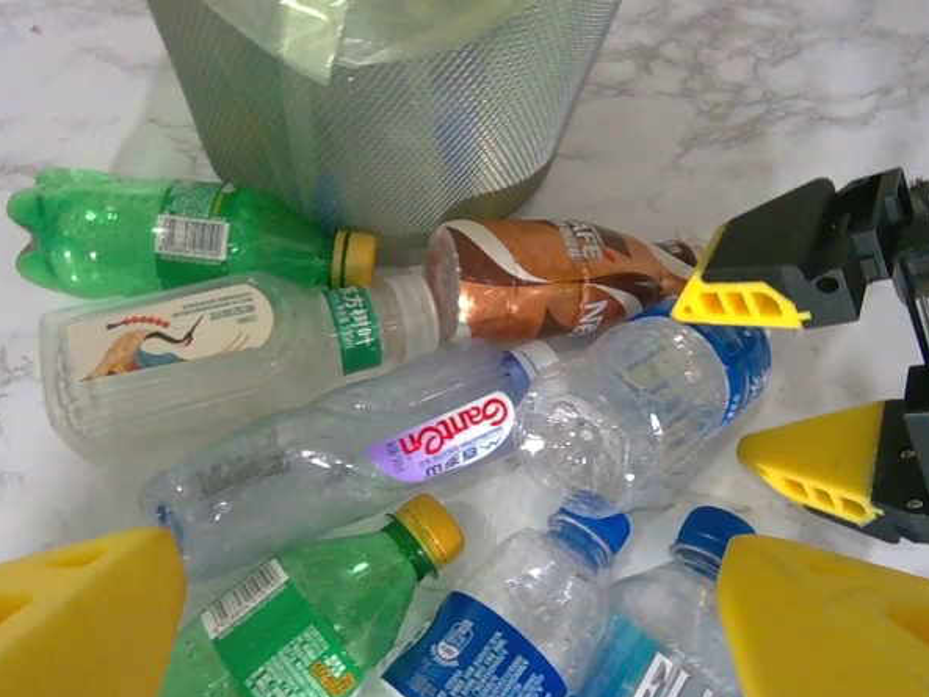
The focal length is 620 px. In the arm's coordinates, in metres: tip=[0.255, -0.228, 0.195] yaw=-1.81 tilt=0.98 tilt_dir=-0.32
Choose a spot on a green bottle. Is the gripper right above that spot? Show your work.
Green bottle: at (110, 235)
Spot straight below the gripper: (401, 628)
Gap right in the image ≈ -0.137 m
Gap up in the image ≈ 0.155 m
Image right, in the arm's axes = (cos(yaw), sin(yaw)) = (cos(-1.81), sin(-1.81)) = (-0.237, -0.972)
Image up, in the arm's axes = (-sin(yaw), cos(yaw)) = (0.972, -0.237)
Move = gap right × image right + gap up × image up = -0.137 × (-0.237, -0.972) + 0.155 × (0.972, -0.237) = (0.183, 0.096) m
Goal = tip + move = (0.255, -0.228) + (0.183, 0.096) = (0.438, -0.132) m
Distance to move = √(0.183² + 0.096²) = 0.207 m
Lined up (within 0.02 m)? 0.207 ≥ 0.02, so no
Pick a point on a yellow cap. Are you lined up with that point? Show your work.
Yellow cap: at (423, 516)
Spot straight below the gripper: (401, 628)
Gap right in the image ≈ 0.006 m
Gap up in the image ≈ 0.042 m
Image right, in the arm's axes = (cos(yaw), sin(yaw)) = (cos(-1.81), sin(-1.81)) = (-0.237, -0.972)
Image up, in the arm's axes = (-sin(yaw), cos(yaw)) = (0.972, -0.237)
Move = gap right × image right + gap up × image up = 0.006 × (-0.237, -0.972) + 0.042 × (0.972, -0.237) = (0.039, -0.016) m
Goal = tip + move = (0.255, -0.228) + (0.039, -0.016) = (0.294, -0.244) m
Distance to move = √(0.039² + (-0.016)²) = 0.042 m
Lined up (within 0.02 m)? 0.042 ≥ 0.02, so no
